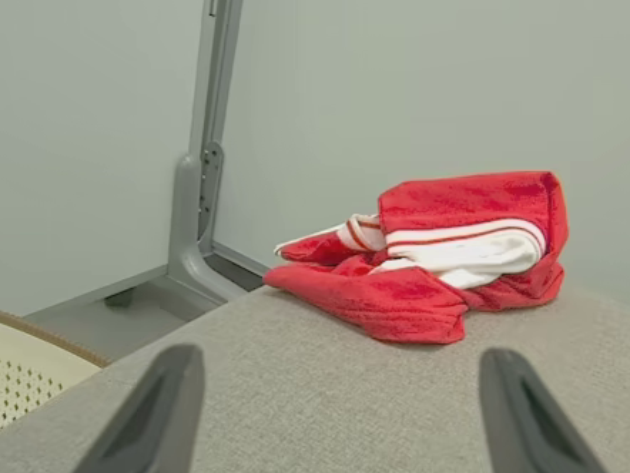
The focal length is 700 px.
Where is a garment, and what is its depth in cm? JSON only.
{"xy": [462, 238], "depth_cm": 46.0}
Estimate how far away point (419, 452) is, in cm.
32.8
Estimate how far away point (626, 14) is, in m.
0.739
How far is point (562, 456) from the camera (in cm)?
8.4
